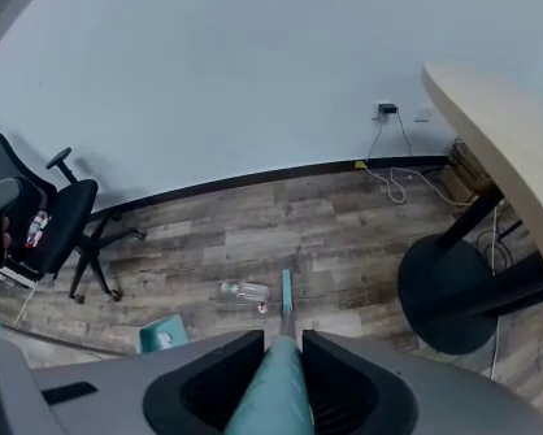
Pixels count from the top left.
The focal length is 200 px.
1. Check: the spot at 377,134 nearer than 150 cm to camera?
Yes.
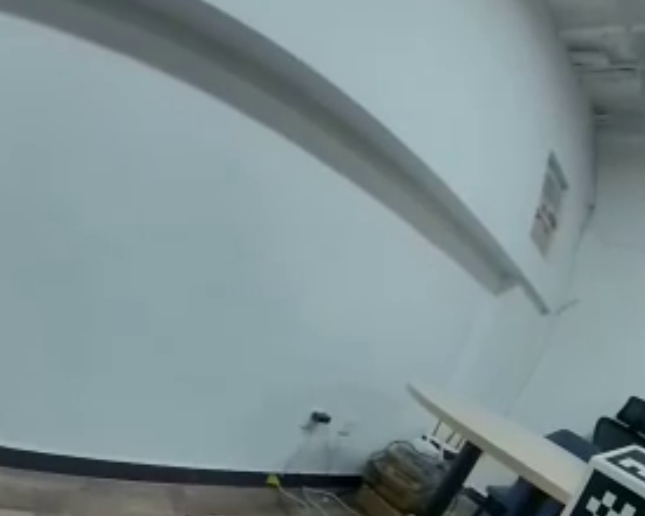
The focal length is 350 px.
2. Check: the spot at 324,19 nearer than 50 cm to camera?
No.
